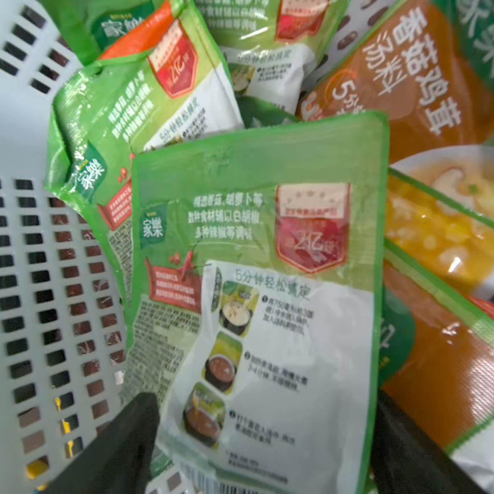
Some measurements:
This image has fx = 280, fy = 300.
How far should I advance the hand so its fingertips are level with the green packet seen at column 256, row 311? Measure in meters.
0.008 m

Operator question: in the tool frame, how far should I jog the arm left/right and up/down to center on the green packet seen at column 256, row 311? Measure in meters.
left by 0.001 m; up by 0.031 m

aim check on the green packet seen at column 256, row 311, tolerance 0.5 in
no

